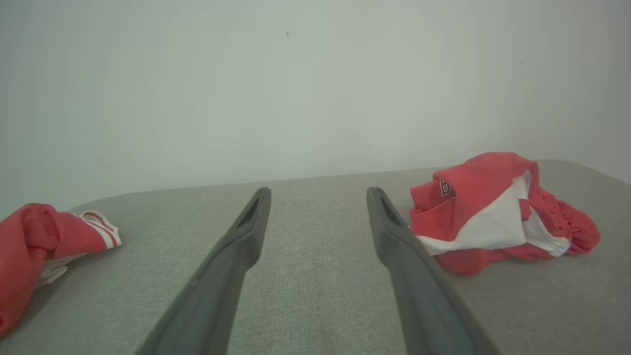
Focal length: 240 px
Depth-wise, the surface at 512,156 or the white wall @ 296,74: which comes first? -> the surface at 512,156
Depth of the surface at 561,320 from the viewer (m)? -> approx. 0.193 meters
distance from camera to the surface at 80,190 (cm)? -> approx. 51.8 centimeters
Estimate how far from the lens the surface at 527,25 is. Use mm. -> approx. 536 millimeters
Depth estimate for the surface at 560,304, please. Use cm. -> approx. 20.5 centimeters
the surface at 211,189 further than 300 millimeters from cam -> yes
